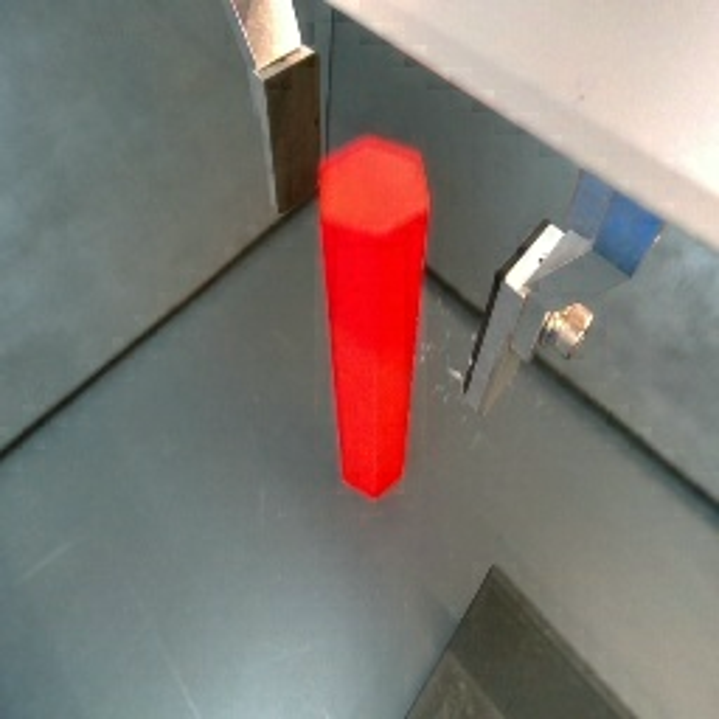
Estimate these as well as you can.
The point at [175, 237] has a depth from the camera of 32.0 cm.
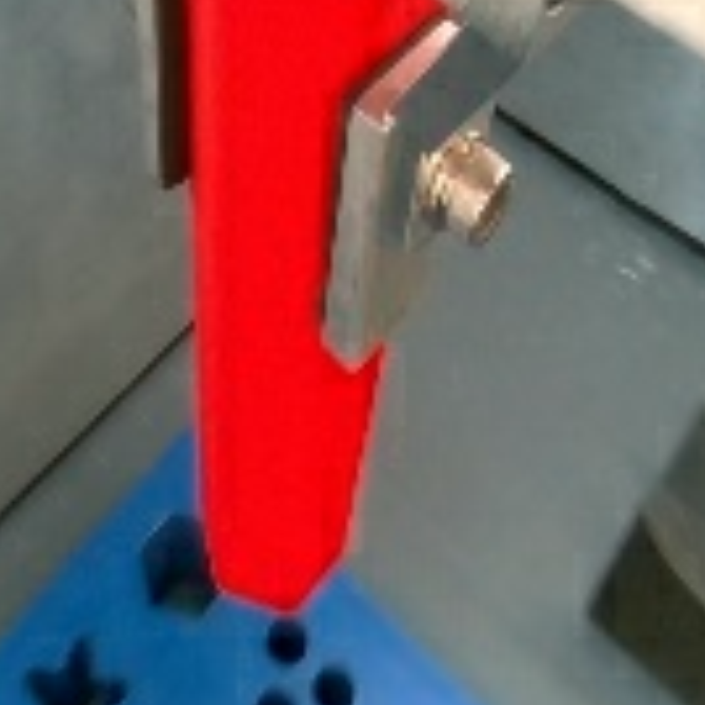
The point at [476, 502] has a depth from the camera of 46.7 cm.
